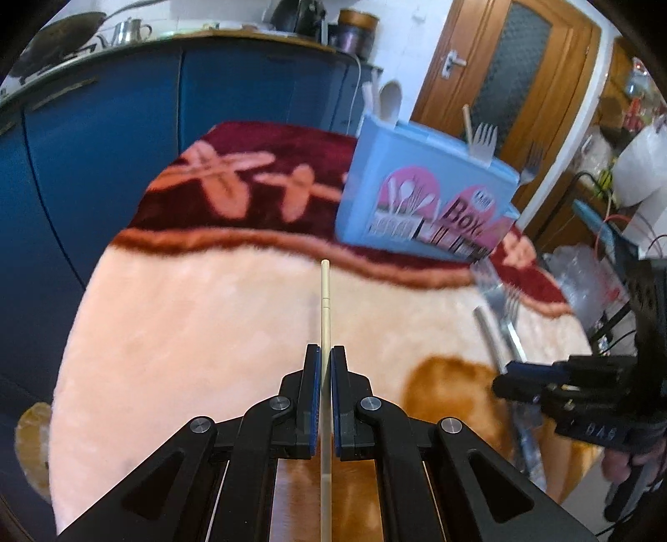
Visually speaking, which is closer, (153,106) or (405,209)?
(405,209)

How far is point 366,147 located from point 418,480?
0.669 feet

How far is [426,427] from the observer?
0.221 feet

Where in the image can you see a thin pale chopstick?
(325, 300)

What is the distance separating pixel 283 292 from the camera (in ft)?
0.559

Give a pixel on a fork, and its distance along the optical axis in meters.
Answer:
(486, 140), 0.195 meters

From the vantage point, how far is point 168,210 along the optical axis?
0.649 ft

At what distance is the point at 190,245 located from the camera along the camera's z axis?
0.178 metres

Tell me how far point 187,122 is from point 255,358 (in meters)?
0.652

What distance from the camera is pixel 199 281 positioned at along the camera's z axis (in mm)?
159

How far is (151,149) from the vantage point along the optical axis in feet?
1.449

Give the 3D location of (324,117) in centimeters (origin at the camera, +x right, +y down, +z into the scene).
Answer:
(-1.6, -79.1, 103.2)

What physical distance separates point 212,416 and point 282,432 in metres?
0.069

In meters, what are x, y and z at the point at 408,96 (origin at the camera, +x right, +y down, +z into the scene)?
(0.470, -1.099, 1.145)

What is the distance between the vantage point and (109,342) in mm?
115

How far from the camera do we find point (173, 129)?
46.3 cm

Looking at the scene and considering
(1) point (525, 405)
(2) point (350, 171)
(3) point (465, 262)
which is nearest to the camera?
(1) point (525, 405)

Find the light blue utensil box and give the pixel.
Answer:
[421, 196]

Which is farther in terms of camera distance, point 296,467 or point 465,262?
point 465,262

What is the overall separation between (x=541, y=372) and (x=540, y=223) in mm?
1390

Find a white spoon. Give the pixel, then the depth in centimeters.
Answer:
[390, 100], 16.7 centimeters
